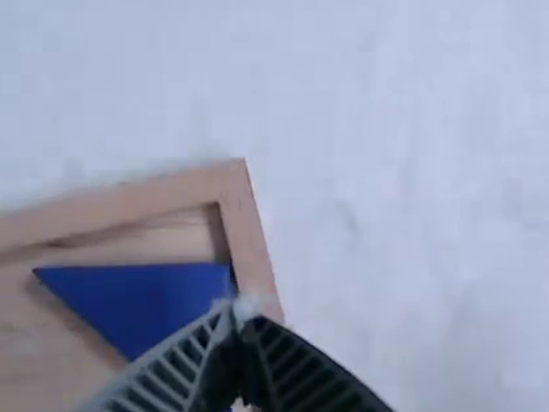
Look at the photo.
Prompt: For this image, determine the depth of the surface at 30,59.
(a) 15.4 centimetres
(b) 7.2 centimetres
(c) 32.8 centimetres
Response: (a) 15.4 centimetres

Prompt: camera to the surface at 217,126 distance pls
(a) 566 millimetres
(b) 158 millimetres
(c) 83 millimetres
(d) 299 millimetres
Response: (b) 158 millimetres

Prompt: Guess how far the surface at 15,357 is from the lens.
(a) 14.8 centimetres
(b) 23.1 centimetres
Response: (a) 14.8 centimetres

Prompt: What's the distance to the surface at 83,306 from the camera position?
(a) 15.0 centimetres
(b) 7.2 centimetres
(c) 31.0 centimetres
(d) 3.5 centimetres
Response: (a) 15.0 centimetres

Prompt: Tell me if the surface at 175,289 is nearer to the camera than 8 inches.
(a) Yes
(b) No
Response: (a) Yes

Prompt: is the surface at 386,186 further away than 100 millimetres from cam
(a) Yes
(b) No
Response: (a) Yes

